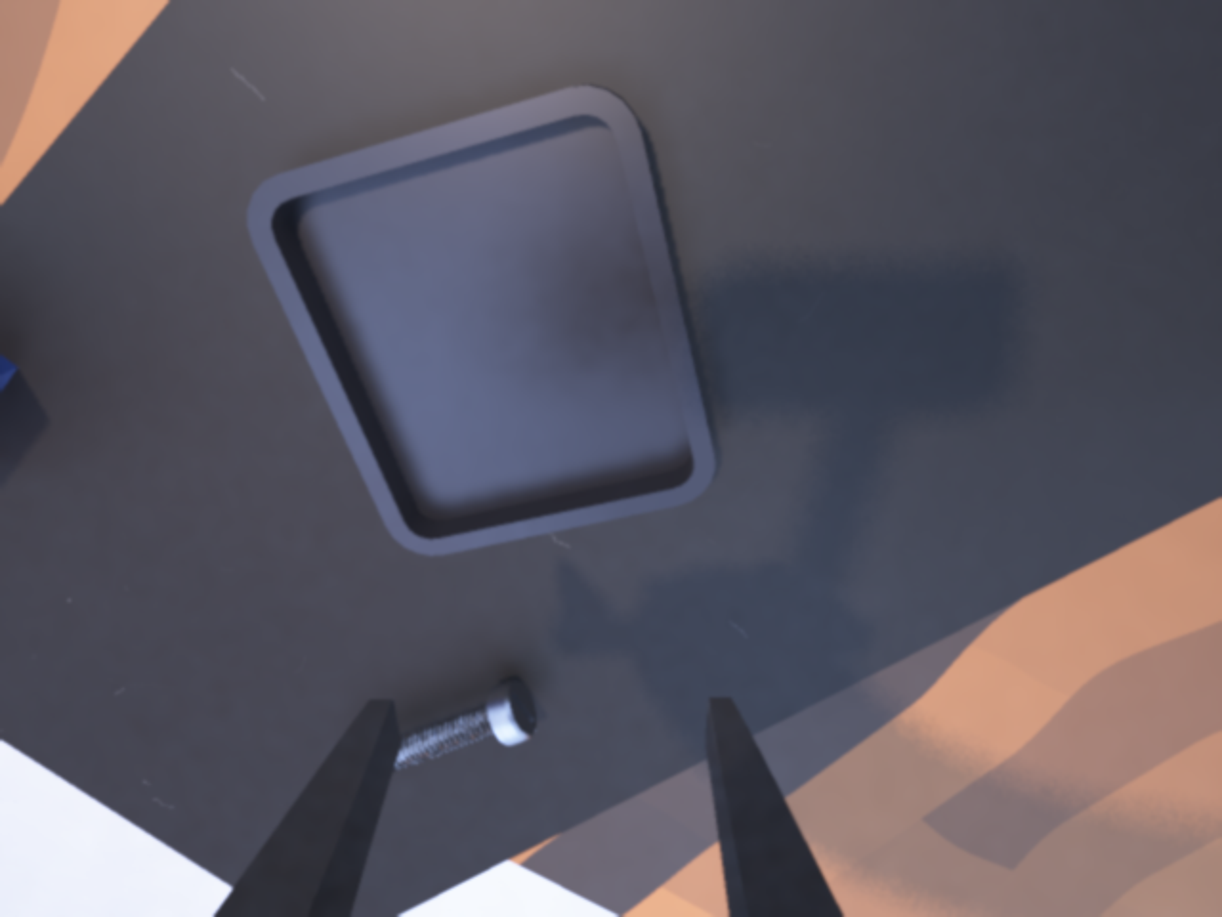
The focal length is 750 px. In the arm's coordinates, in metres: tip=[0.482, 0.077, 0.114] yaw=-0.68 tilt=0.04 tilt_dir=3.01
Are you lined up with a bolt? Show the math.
Bolt: pixel (499, 719)
Spot straight below the gripper: (585, 465)
Error right in the picture: about -0.027 m
Error up in the picture: about -0.081 m
Picture right, in the arm's axes = (cos(yaw), sin(yaw)) = (cos(-0.68), sin(-0.68)) = (0.778, -0.629)
Picture up, in the arm's axes = (-sin(yaw), cos(yaw)) = (0.629, 0.778)
Move = error right * picture right + error up * picture up = -0.027 * (0.778, -0.629) + (-0.081) * (0.629, 0.778) = (-0.072, -0.046) m
New position = tip + move = (0.482, 0.077) + (-0.072, -0.046) = (0.410, 0.031) m
Length of the move = sqrt((-0.072)^2 + (-0.046)^2) = 0.085 m
Lined up (within 0.02 m)? 0.085 >= 0.02, so no
